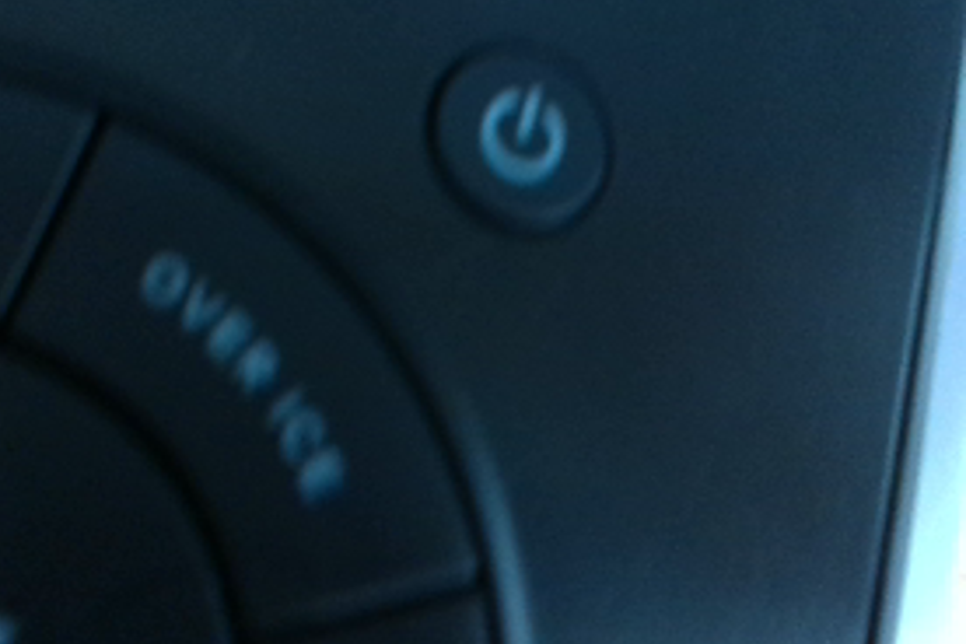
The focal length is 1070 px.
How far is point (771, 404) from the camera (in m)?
0.068
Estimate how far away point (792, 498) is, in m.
0.067
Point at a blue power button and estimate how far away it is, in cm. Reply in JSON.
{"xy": [519, 141], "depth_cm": 6.8}
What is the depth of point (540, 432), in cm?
6.3
